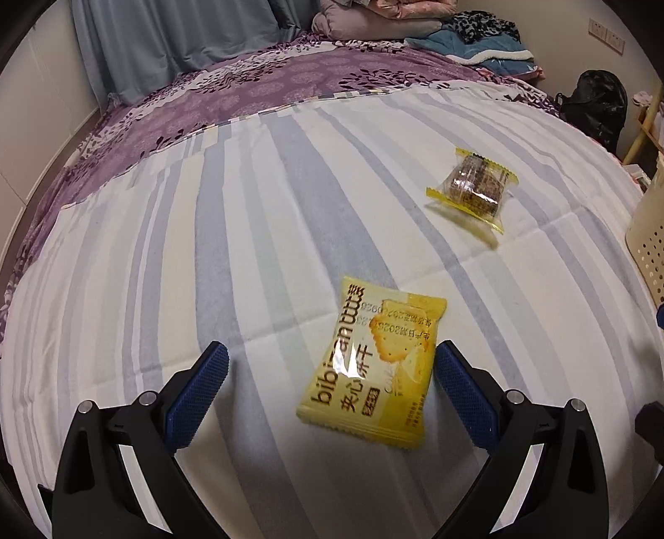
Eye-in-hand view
Measure point 162,258 to point 199,91, straight line. Use centimeters. Answer: About 77.3 centimeters.
How much farther into the scene does point 196,182 lie than point 162,258, in centimeters? Answer: Estimated 5.5 centimeters.
How much distance separates the camera from point 387,477, in centimeters? Answer: About 8.7 centimeters from the camera.
which is deeper point 330,158 or point 541,298 Answer: point 330,158
need distance point 541,298 to point 387,477
Use centimeters. Answer: My estimate is 13.4 centimeters.
Point 160,395 — depth, in centimeters? Answer: 6.6 centimeters.
How far from point 160,395 is point 330,158, in centimeters? Answer: 20.5 centimeters
